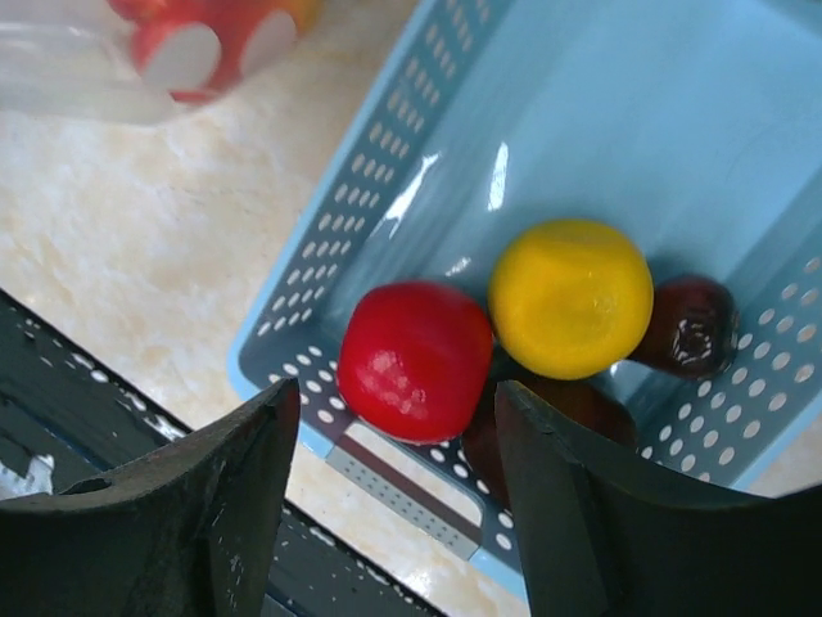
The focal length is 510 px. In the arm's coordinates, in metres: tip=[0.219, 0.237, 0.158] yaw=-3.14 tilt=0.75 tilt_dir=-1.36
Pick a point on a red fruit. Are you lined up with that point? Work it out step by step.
Red fruit: at (415, 356)
Where the gripper would land if lowered straight down: (433, 333)
Gap right in the image: about -0.007 m
Gap up in the image: about -0.010 m
Image right, in the arm's axes = (cos(yaw), sin(yaw)) = (cos(-3.14), sin(-3.14)) = (-1.000, -0.002)
Image up, in the arm's axes = (-sin(yaw), cos(yaw)) = (0.002, -1.000)
Move = gap right * image right + gap up * image up = -0.007 * (-1.000, -0.002) + (-0.010) * (0.002, -1.000) = (0.007, 0.010) m
Goal = tip + move = (0.219, 0.237) + (0.007, 0.010) = (0.226, 0.247) m
Length of the move = sqrt(0.007^2 + 0.010^2) = 0.012 m
Lined up (within 0.02 m)? 0.012 < 0.02, so yes
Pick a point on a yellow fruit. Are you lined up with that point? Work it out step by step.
Yellow fruit: at (572, 286)
Where the gripper would land if lowered straight down: (433, 333)
Gap right in the image: about 0.059 m
Gap up in the image: about 0.022 m
Image right, in the arm's axes = (cos(yaw), sin(yaw)) = (cos(-3.14), sin(-3.14)) = (-1.000, -0.002)
Image up, in the arm's axes = (-sin(yaw), cos(yaw)) = (0.002, -1.000)
Move = gap right * image right + gap up * image up = 0.059 * (-1.000, -0.002) + 0.022 * (0.002, -1.000) = (-0.059, -0.022) m
Goal = tip + move = (0.219, 0.237) + (-0.059, -0.022) = (0.160, 0.215) m
Length of the move = sqrt((-0.059)^2 + (-0.022)^2) = 0.063 m
Lined up (within 0.02 m)? 0.063 >= 0.02, so no
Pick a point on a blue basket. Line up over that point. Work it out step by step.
Blue basket: at (663, 121)
Where the gripper would land if lowered straight down: (433, 333)
Gap right in the image: about 0.107 m
Gap up in the image: about 0.103 m
Image right, in the arm's axes = (cos(yaw), sin(yaw)) = (cos(-3.14), sin(-3.14)) = (-1.000, -0.002)
Image up, in the arm's axes = (-sin(yaw), cos(yaw)) = (0.002, -1.000)
Move = gap right * image right + gap up * image up = 0.107 * (-1.000, -0.002) + 0.103 * (0.002, -1.000) = (-0.107, -0.103) m
Goal = tip + move = (0.219, 0.237) + (-0.107, -0.103) = (0.112, 0.134) m
Length of the move = sqrt((-0.107)^2 + (-0.103)^2) = 0.149 m
Already lined up (within 0.02 m)? 0.149 >= 0.02, so no
